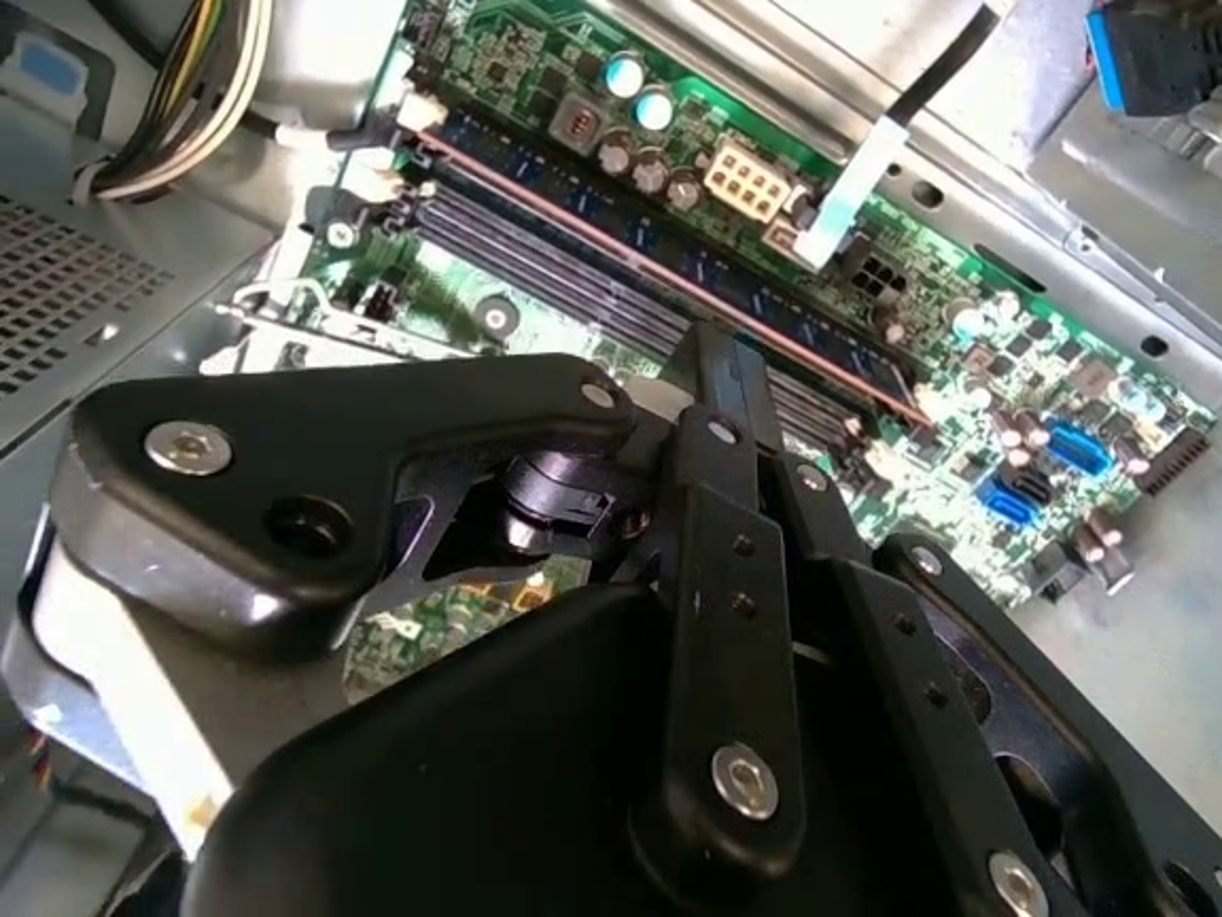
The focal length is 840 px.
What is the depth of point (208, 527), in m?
0.065
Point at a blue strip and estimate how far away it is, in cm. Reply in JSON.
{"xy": [1100, 41], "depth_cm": 16.6}
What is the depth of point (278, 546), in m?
0.067
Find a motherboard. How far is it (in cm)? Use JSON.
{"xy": [586, 200], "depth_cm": 19.0}
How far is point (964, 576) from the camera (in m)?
0.119
